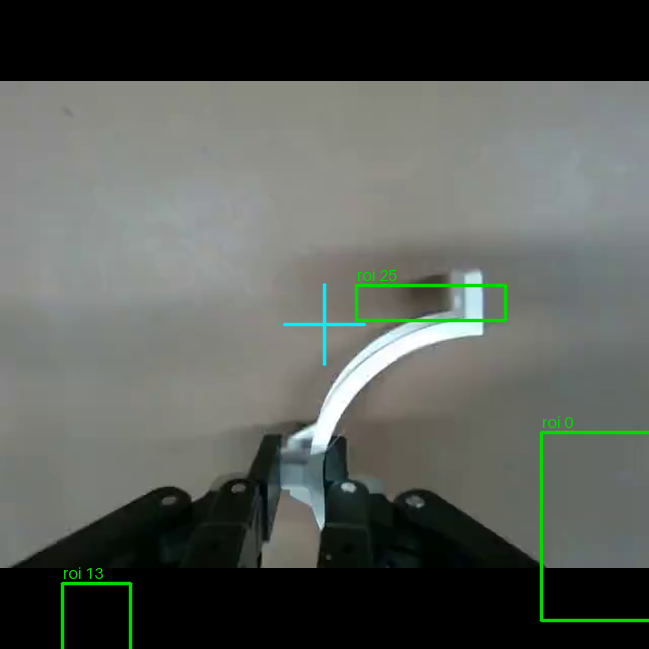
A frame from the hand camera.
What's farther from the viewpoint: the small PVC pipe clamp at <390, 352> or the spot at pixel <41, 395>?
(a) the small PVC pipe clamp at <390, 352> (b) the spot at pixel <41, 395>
b
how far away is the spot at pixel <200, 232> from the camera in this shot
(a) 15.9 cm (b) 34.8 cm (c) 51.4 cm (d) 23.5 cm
a
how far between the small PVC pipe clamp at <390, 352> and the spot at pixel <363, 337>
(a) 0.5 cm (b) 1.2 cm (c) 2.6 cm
c
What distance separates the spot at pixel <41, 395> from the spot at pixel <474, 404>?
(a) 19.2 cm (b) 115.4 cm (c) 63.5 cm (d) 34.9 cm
a
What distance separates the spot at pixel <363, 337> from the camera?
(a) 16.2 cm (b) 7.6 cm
a
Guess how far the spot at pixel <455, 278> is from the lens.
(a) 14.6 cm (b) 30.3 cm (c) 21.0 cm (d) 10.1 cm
a
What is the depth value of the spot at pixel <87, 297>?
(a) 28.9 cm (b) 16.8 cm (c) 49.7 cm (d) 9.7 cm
b
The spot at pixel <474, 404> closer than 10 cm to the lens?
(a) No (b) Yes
a
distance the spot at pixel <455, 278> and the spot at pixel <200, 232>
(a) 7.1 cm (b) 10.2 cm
b
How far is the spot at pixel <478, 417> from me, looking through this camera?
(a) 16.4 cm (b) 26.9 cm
a
